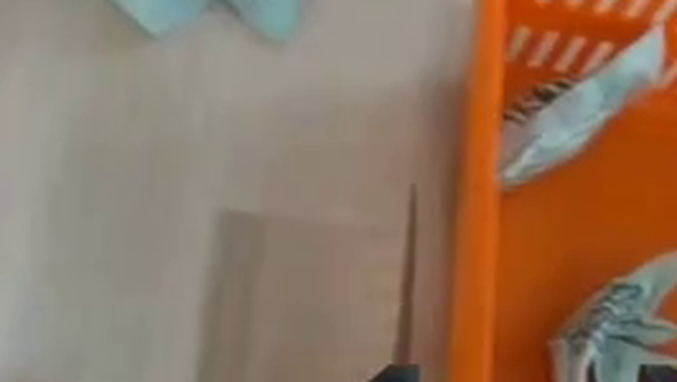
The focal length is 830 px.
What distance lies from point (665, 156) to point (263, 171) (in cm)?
10.3

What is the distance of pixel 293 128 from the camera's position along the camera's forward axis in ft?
0.655

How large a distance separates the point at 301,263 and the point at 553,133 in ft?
0.209

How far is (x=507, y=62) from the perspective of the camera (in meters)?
0.201

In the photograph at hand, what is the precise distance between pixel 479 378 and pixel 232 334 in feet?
0.227

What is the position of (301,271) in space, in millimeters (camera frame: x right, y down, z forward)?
(-8, 18, 191)

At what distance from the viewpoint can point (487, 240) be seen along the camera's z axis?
0.462 ft

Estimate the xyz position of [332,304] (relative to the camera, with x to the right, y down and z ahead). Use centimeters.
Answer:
(-0.1, 2.6, 19.0)

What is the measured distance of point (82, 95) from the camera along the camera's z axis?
0.640ft

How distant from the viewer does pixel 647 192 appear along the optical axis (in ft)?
0.678

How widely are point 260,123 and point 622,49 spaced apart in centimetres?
8.7

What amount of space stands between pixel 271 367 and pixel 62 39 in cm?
8.6

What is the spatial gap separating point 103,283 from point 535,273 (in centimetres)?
9.8

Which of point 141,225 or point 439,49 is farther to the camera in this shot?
point 439,49

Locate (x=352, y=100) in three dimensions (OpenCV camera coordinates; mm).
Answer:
(4, -21, 204)

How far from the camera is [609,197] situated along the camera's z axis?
0.205 metres

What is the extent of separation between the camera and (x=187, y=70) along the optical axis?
0.200m

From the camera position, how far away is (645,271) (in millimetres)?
188

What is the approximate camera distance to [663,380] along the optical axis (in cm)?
9.3
